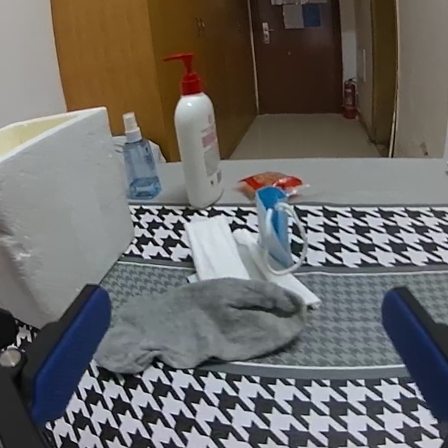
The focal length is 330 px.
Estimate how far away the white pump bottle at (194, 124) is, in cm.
42.5
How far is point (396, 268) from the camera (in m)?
0.29
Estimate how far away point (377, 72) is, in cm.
245.6
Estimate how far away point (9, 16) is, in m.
1.03
